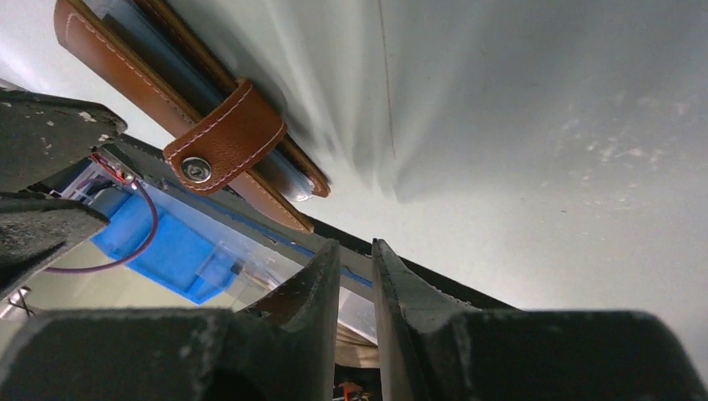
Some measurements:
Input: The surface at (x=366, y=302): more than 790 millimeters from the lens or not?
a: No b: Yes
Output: a
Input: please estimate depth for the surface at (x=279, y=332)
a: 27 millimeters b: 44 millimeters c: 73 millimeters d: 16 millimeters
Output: b
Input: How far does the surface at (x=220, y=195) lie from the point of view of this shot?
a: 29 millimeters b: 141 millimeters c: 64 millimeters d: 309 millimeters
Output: d
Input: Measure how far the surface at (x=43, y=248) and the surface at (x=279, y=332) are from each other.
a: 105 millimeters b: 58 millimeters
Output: a
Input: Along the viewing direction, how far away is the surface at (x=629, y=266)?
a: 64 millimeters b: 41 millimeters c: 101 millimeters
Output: c
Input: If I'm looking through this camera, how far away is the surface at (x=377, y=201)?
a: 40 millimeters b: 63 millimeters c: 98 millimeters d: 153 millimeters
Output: d
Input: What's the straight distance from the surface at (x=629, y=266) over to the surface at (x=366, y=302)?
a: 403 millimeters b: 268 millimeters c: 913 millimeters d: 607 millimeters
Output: b
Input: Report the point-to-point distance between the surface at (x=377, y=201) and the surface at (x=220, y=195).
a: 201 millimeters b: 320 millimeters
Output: a
